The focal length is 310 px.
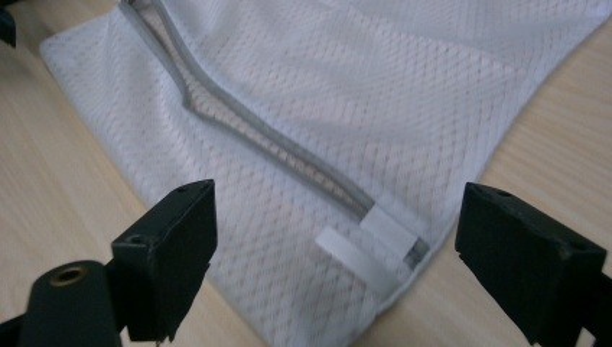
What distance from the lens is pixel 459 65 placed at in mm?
202

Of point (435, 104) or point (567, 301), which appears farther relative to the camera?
point (435, 104)

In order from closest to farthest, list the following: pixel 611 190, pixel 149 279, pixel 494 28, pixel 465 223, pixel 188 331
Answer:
pixel 149 279
pixel 465 223
pixel 188 331
pixel 611 190
pixel 494 28

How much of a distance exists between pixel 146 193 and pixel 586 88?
10.55 inches

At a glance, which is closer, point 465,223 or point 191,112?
point 465,223

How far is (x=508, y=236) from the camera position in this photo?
0.074m

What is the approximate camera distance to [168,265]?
0.218 feet

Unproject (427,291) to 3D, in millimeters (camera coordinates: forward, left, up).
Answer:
(135, -53, -51)

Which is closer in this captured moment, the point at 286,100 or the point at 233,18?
the point at 286,100

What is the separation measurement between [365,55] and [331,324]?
17.1cm

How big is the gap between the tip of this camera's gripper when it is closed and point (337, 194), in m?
0.045

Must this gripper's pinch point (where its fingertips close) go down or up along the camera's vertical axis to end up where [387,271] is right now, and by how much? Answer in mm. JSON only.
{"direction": "down", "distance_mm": 37}

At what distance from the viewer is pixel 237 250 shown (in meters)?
0.148

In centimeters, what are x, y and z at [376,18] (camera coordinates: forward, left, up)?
(23.5, -5.3, 11.7)

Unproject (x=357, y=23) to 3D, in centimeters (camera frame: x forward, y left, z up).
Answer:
(23.3, -3.9, 11.1)

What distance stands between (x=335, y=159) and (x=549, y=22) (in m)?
0.197

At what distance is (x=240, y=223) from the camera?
15.5 centimetres

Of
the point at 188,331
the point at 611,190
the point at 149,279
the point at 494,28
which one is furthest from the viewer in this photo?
the point at 494,28

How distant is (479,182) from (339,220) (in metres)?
0.079

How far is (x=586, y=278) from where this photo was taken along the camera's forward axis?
6.1 centimetres

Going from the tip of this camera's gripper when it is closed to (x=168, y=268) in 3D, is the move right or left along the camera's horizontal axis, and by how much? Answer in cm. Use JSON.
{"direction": "left", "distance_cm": 3.8}

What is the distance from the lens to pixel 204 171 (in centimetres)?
17.3

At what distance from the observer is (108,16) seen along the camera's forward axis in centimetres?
24.7

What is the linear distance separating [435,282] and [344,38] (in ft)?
0.566

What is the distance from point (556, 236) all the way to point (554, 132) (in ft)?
0.492

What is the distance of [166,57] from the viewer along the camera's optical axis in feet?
0.726

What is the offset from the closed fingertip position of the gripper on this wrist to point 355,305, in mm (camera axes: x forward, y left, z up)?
(17, -12, -48)
